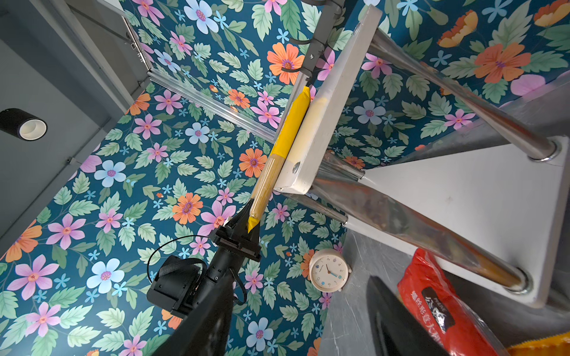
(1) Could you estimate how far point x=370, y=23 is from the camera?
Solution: 19.9 cm.
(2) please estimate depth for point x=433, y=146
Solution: 55.8 cm.
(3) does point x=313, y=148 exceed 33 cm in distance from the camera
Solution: No.
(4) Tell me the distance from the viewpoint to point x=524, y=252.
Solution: 23.3 cm.
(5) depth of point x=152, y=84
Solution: 80.1 cm.
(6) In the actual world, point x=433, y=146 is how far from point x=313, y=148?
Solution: 52.8 cm.
